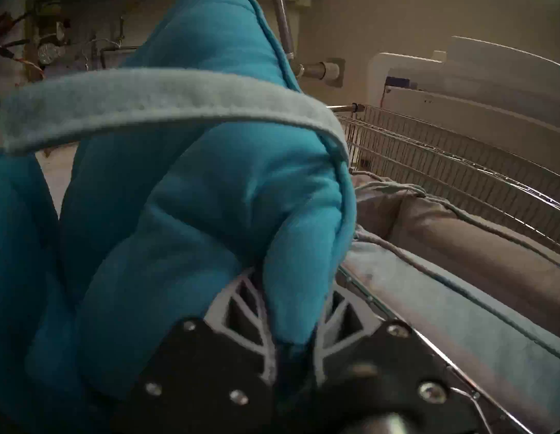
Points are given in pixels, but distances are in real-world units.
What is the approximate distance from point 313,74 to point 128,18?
5.696 ft

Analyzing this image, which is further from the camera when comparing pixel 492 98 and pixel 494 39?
pixel 494 39

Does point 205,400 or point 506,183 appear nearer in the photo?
point 205,400

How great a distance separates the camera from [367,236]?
0.24m

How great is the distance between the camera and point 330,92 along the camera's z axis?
8.446ft

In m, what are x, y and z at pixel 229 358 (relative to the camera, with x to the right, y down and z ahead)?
(-0.014, 0.038, 0.065)

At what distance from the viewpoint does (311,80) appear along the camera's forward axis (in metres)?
2.75

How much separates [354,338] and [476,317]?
0.479 ft

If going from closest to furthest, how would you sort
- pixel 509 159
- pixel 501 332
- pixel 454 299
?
pixel 501 332
pixel 454 299
pixel 509 159

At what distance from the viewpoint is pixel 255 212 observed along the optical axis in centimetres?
10.6

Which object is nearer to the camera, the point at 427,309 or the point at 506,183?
the point at 427,309

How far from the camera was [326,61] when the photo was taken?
2491 millimetres

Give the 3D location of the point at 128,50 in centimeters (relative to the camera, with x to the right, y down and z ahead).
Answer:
(-119.9, -128.9, 171.2)

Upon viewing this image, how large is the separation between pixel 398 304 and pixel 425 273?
56 mm

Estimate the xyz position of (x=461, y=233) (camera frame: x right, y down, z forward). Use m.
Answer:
(0.194, 0.018, 0.246)

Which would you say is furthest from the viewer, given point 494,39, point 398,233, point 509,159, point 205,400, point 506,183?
point 494,39

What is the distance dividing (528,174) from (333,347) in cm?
68.6

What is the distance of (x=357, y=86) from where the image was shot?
2259 millimetres

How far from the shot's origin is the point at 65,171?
1.48m

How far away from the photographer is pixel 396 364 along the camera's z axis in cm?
6.1

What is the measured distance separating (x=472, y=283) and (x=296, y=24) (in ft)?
10.78

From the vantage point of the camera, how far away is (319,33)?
7.984 ft

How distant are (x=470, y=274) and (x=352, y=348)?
0.22m
